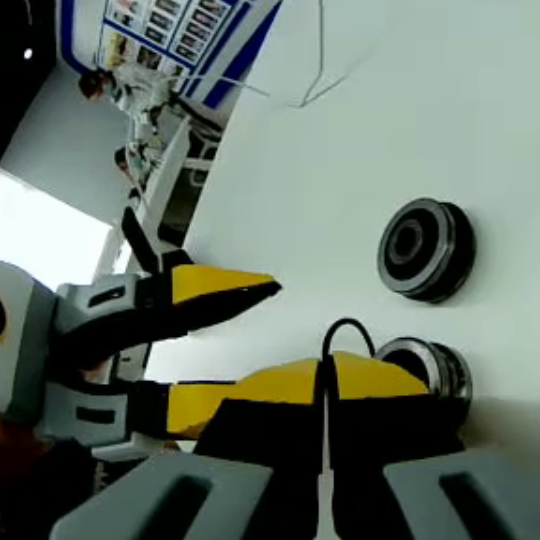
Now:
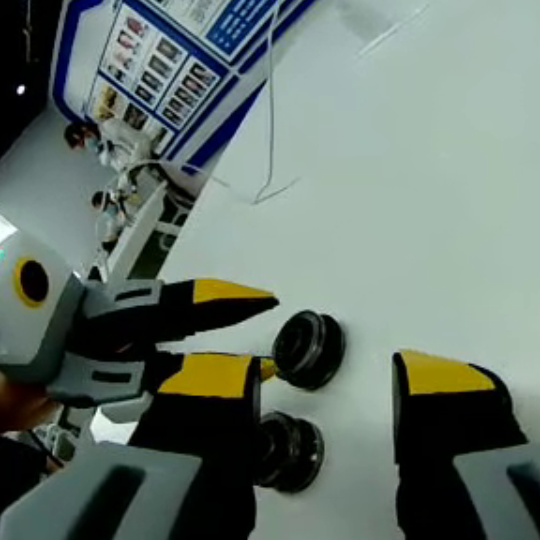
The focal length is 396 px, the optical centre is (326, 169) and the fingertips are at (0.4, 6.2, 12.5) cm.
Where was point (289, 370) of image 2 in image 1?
[411, 279]
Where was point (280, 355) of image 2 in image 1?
[396, 260]
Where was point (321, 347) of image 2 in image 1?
[453, 244]
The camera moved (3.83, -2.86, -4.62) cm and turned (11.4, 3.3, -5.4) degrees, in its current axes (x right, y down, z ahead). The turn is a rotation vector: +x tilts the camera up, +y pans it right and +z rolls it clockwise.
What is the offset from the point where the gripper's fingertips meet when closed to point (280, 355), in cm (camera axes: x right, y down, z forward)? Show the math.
Match in image 1: (396, 260)
Lens distortion: too large to triangulate
Estimated depth ~ 19.7 cm
Right of the camera ~ -2.5 cm
Down from the camera ~ 10.0 cm
Offset = (right, down, depth) - fingertips = (-2.5, 10.0, 19.7) - (0.4, 6.2, 12.5) = (-2.9, 3.8, 7.2) cm
Would the fingertips close on that exact spot? no
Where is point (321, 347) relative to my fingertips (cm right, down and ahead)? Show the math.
Match in image 1: (453, 244)
Lens distortion: noticeable, but triangulation still works here
With the camera's turn undone = (453, 244) rotated by (-11.4, -3.3, 5.4) degrees = (424, 339)
Parallax in x = 424 - 321 = 103 px
Pixels from centre = 424 - 326 = 98 px
Depth = (focal length * move right - pixels from centre * move ahead) / parallax = (396 * 3.83 - 98 * (-4.62)) / 103 = (1516.68 - (-452.76)) / 103 = 1969.44 / 103 = 19.1 cm
Right of the camera ~ -0.3 cm
Down from the camera ~ 9.2 cm
Offset = (right, down, depth) - fingertips = (-0.3, 9.2, 19.1) - (0.4, 6.2, 12.5) = (-0.7, 3.0, 6.6) cm
Would the fingertips close on that exact spot? no
